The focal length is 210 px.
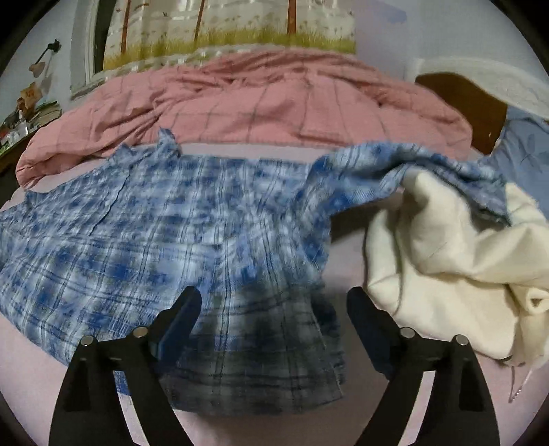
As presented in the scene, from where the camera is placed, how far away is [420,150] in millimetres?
153

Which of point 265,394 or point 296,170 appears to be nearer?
point 265,394

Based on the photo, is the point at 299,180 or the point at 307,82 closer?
the point at 299,180

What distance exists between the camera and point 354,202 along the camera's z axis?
13.3 centimetres

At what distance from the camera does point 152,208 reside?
0.250m

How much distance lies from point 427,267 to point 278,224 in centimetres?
14.3

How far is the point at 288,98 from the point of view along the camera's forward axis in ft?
1.275

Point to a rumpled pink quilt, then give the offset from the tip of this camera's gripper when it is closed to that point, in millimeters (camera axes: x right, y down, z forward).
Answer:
(258, 100), offset (-35, -320, 264)

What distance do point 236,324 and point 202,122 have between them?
1.465 ft

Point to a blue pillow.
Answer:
(525, 143)

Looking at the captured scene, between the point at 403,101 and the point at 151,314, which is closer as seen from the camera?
the point at 151,314

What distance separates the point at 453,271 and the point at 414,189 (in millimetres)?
66

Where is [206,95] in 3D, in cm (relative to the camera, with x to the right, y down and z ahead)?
(-18.5, -37.2, 47.0)

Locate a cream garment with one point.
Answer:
(446, 260)

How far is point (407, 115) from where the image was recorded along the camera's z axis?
43.7cm

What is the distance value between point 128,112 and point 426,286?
0.704 metres

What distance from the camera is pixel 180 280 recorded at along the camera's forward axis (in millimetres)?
168

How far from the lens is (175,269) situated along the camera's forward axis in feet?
0.583

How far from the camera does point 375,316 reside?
0.080 metres

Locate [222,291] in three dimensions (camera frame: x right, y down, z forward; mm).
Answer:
(-40, 47, 160)

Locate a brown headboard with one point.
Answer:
(472,103)
